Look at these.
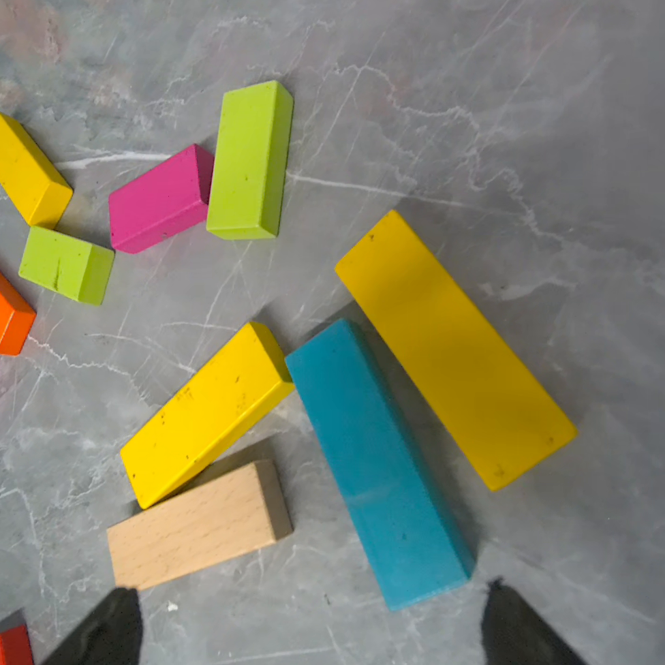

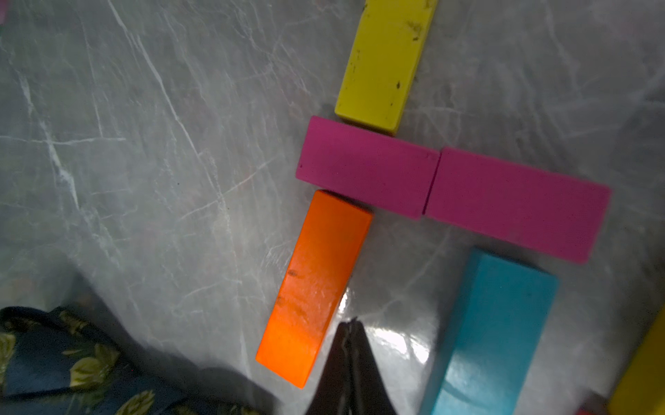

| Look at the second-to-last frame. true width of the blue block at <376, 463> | 3.0 cm |
